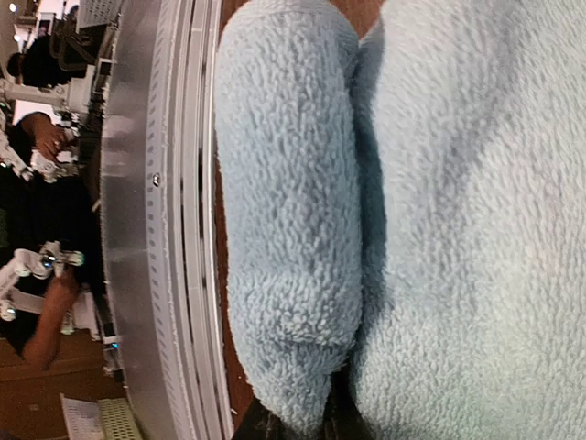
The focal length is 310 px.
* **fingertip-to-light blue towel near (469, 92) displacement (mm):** 29 to the right, 89 up, 11 back
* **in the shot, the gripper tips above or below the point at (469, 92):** below
